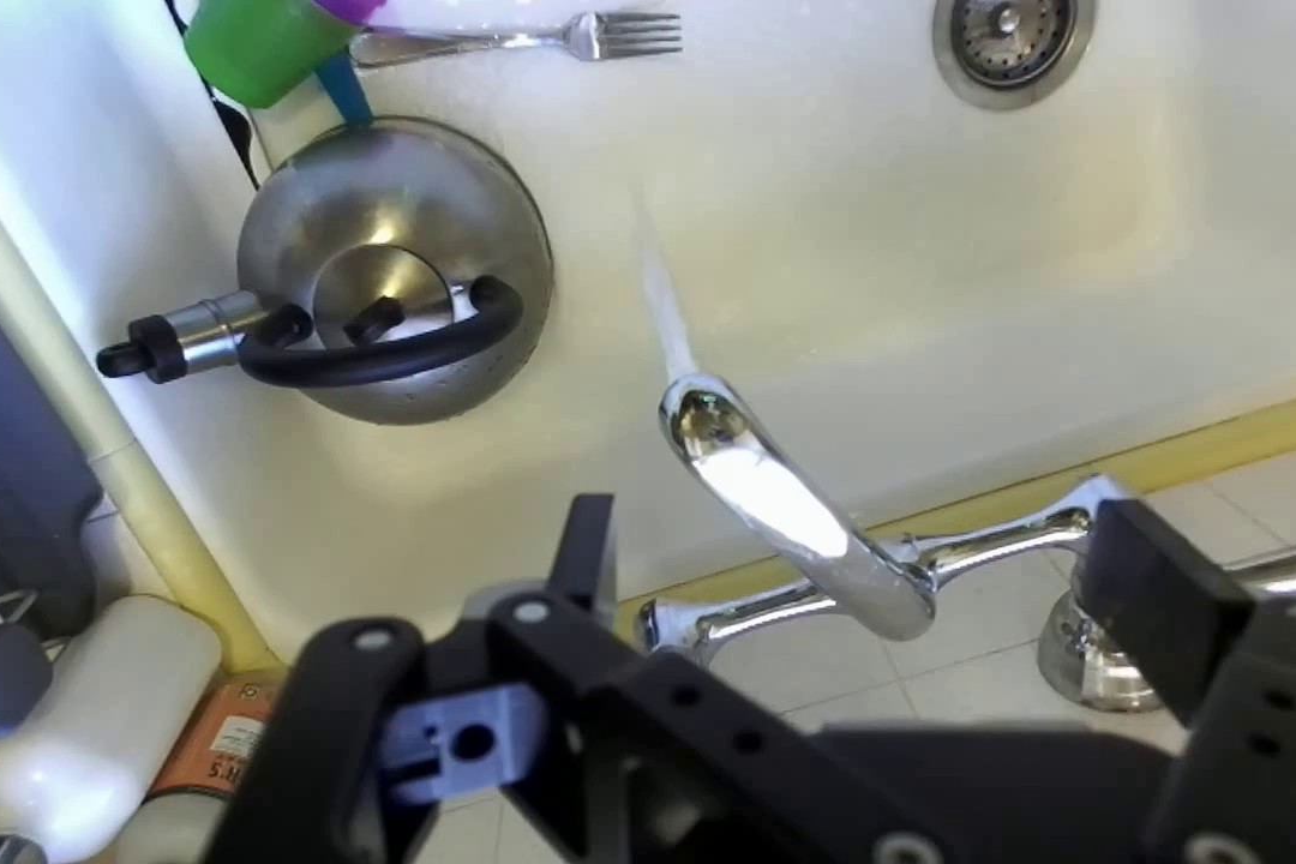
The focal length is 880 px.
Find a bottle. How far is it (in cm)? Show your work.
Pixel: (65, 775)
Edge pixels: (43, 696), (152, 777)
Apparent size = sqrt((152 - 43)**2 + (777 - 696)**2) = 136 px
True size ~ 6.5 cm
Depth = focal length * true size / apparent size = 880 * 6.5 / 136 = 42.1 cm
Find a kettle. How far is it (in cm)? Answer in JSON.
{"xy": [384, 310], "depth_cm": 47.0}
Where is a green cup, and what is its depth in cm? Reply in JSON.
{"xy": [257, 40], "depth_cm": 49.9}
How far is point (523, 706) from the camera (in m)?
0.113
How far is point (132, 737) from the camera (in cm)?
44.4
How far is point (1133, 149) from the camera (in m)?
0.624
